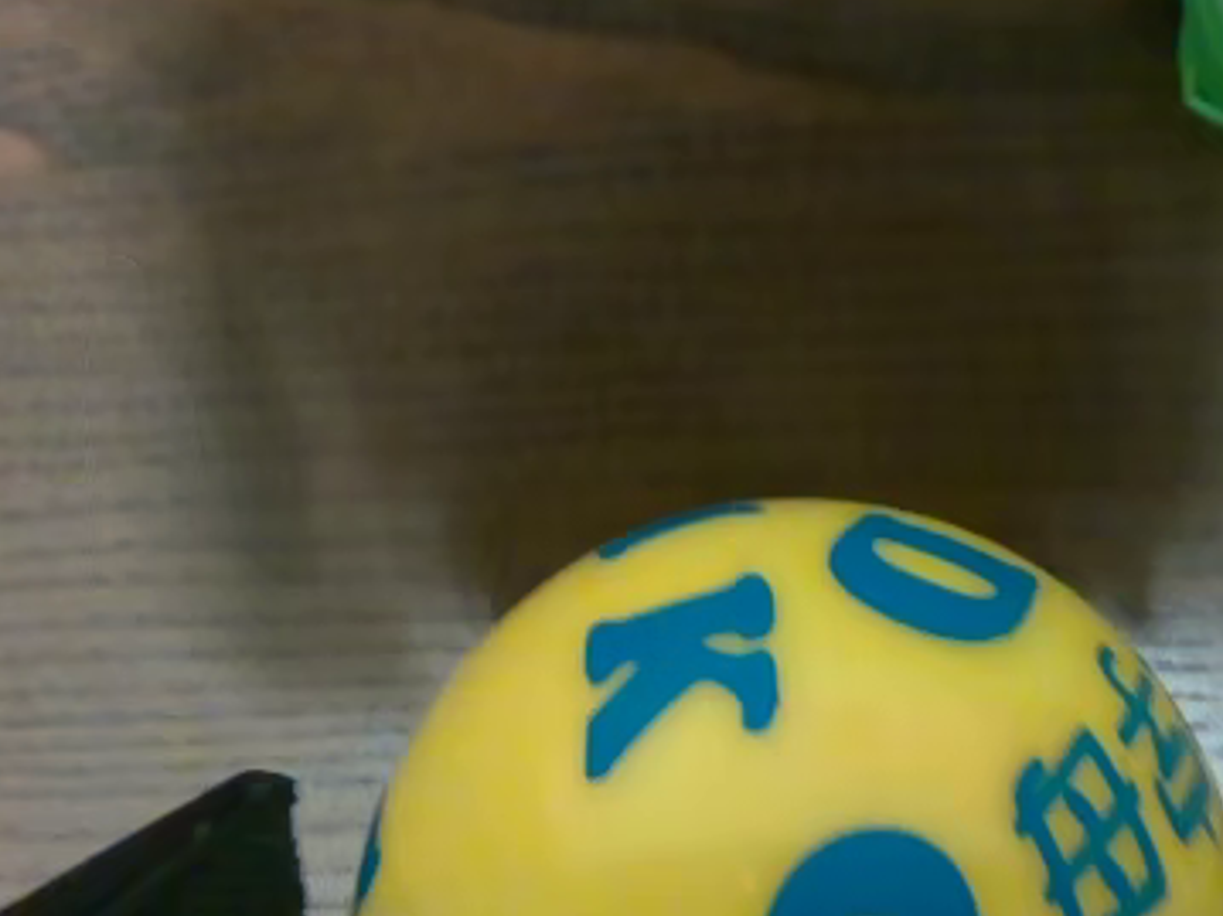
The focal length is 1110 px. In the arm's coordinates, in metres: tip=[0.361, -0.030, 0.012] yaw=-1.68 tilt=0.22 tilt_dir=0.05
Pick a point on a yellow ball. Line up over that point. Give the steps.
Yellow ball: at (798, 812)
Spot straight below the gripper: (742, 709)
Gap right in the picture ≈ 0.005 m
Gap up in the picture ≈ 0.024 m (as if seen from straight overhead; perspective puts the point's pixel below the landing spot)
Picture right, in the arm's axes = (cos(yaw), sin(yaw)) = (cos(-1.68), sin(-1.68)) = (-0.109, -0.994)
Picture up, in the arm's axes = (-sin(yaw), cos(yaw)) = (0.994, -0.109)
Move = gap right × picture right + gap up × picture up = 0.005 × (-0.109, -0.994) + 0.024 × (0.994, -0.109) = (0.023, -0.008) m
New position = tip + move = (0.361, -0.030) + (0.023, -0.008) = (0.384, -0.038) m
Length of the move = √(0.023² + (-0.008)²) = 0.024 m
Lined up to begin with (within 0.02 m)? 0.024 ≥ 0.02, so no
